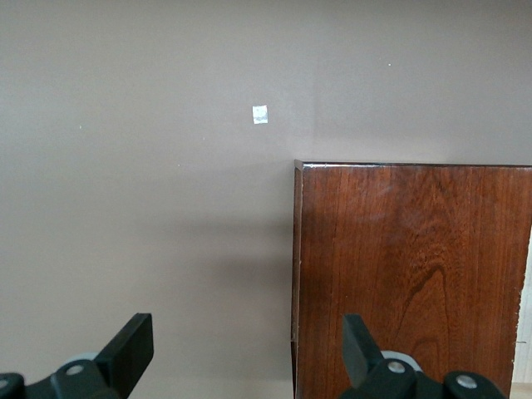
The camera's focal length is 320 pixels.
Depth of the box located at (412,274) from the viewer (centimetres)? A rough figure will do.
36 cm
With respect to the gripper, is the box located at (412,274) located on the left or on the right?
right
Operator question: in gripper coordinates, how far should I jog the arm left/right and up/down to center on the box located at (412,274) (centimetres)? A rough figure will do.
right 17 cm, down 4 cm
